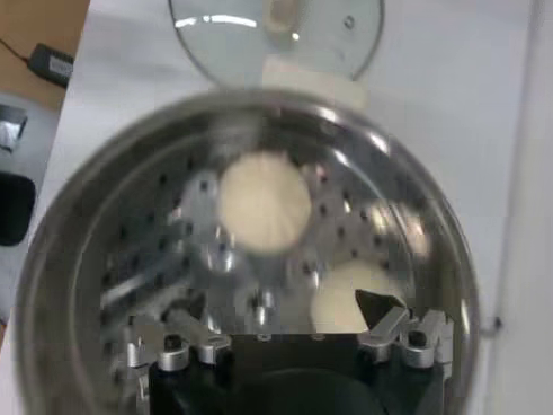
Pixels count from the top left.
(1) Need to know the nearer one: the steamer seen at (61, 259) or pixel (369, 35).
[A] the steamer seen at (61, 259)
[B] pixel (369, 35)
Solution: [A]
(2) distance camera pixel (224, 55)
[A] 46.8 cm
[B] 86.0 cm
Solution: [A]
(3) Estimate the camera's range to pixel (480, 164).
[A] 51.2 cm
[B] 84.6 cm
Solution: [A]
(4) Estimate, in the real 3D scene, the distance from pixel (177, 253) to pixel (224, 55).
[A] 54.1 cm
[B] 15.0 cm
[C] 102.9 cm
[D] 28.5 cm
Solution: [D]
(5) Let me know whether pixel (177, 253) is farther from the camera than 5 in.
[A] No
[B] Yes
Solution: [B]
